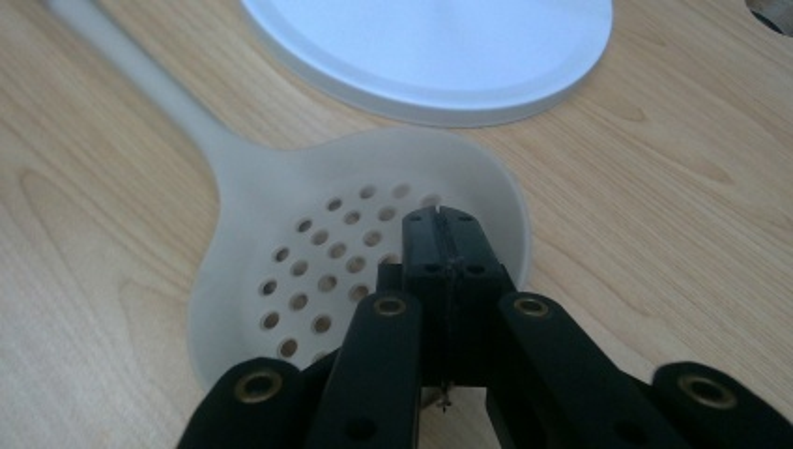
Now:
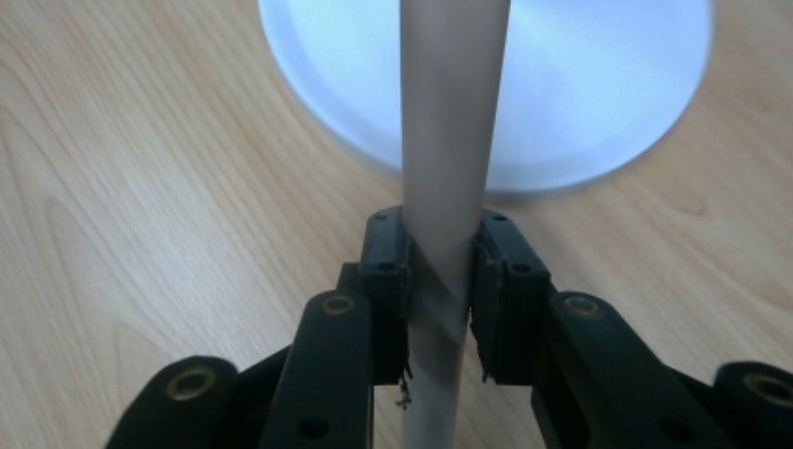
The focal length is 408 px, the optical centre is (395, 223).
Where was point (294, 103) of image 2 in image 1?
[277, 64]
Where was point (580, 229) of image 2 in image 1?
[554, 141]
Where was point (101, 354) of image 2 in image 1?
[107, 315]
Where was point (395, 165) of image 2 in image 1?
[387, 98]
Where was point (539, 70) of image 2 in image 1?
[489, 20]
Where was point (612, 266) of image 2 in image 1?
[588, 166]
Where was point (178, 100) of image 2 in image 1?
[158, 68]
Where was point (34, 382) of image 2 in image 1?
[25, 359]
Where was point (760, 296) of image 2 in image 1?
[704, 175]
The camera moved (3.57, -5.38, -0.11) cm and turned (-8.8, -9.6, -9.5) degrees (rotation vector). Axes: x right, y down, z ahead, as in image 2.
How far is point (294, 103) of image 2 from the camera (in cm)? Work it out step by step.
Match in image 1: (277, 64)
Lens distortion: small
With the camera's turn undone = (277, 64) rotated by (8.8, 9.6, 9.5) degrees = (376, -20)
Shift in y = -20 - 103 = -123 px
Pixels from centre = -20 - 223 = -243 px
Depth = (focal length · move down - pixels from centre · move ahead) / shift = (408 · (-5.38) - (-243) · (-0.11)) / (-123) = (-2195.04 - 26.73) / (-123) = -2221.77 / (-123) = 18.1 cm
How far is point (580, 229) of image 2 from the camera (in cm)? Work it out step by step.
Match in image 1: (554, 141)
Lens distortion: small
With the camera's turn undone = (554, 141) rotated by (8.8, 9.6, 9.5) degrees = (667, 100)
Shift in y = 100 - 229 = -129 px
Pixels from centre = 100 - 223 = -123 px
Depth = (focal length · move down - pixels from centre · move ahead) / shift = (408 · (-5.38) - (-123) · (-0.11)) / (-129) = (-2195.04 - 13.53) / (-129) = -2208.57 / (-129) = 17.1 cm
